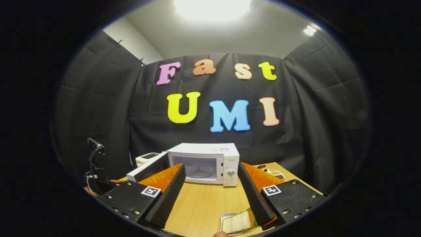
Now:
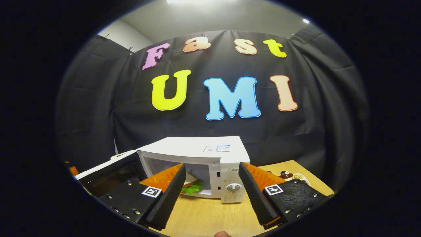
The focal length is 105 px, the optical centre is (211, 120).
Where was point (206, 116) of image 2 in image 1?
[210, 128]
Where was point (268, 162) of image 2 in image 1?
[255, 163]
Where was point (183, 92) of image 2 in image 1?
[194, 110]
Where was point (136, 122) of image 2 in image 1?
[153, 130]
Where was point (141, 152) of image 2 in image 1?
[170, 153]
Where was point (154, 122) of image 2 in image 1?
[169, 131]
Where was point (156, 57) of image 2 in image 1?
[169, 75]
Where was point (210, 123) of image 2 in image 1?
[213, 134]
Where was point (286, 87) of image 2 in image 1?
[271, 107]
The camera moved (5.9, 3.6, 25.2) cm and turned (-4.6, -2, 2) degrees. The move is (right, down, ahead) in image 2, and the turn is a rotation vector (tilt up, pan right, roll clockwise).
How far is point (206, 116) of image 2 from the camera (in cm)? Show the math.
In image 1: (210, 128)
Lens distortion: small
With the camera's turn undone = (210, 128) rotated by (4.6, 2, -2) degrees = (214, 120)
Parallax in x = 214 − 206 = 8 px, too small to triangulate
Depth ≈ 64.5 cm
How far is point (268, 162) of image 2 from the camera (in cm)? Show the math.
In image 1: (255, 163)
Lens distortion: too large to triangulate
Depth ≈ 57.1 cm
